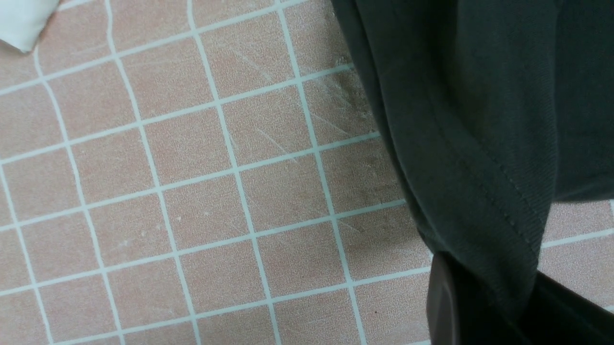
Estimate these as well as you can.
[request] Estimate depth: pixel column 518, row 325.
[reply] Approx. 8.6 centimetres
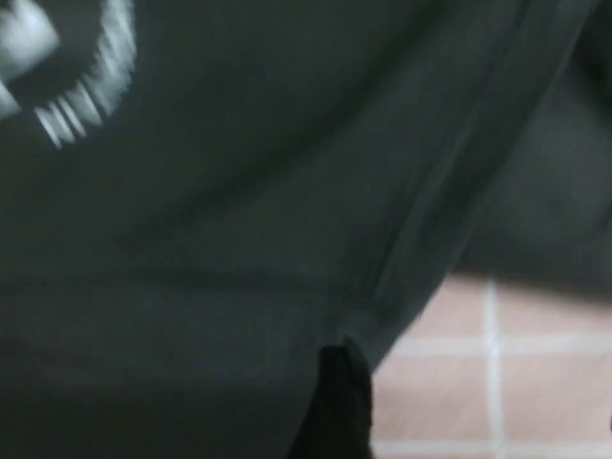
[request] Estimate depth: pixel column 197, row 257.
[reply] Approx. 22.1 centimetres
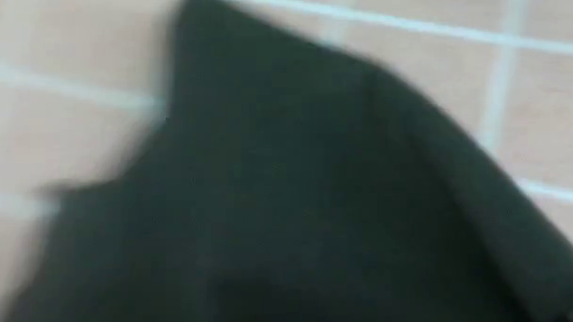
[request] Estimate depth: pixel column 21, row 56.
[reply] Approx. 25.1 centimetres
